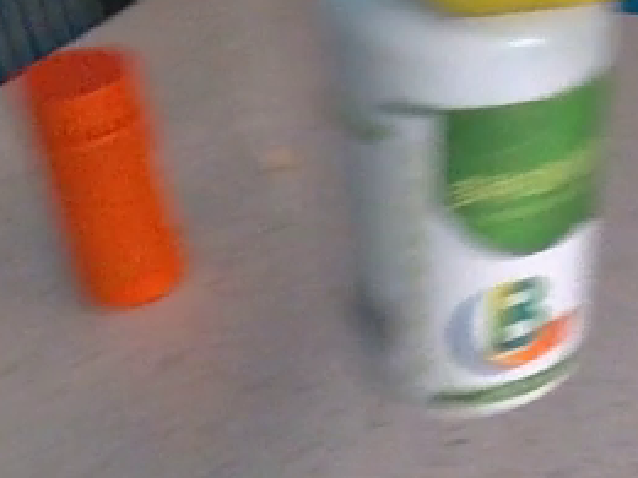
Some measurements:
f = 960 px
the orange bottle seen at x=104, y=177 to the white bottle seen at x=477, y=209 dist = 27 cm.
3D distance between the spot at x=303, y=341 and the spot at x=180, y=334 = 6 cm.
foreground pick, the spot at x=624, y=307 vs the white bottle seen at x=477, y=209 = The white bottle seen at x=477, y=209.
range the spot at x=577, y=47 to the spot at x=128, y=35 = 60 cm.
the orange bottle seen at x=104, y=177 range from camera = 40 cm.
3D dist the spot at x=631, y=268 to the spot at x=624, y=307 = 3 cm.
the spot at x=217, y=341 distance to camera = 42 cm.
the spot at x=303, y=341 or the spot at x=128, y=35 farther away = The spot at x=128, y=35.
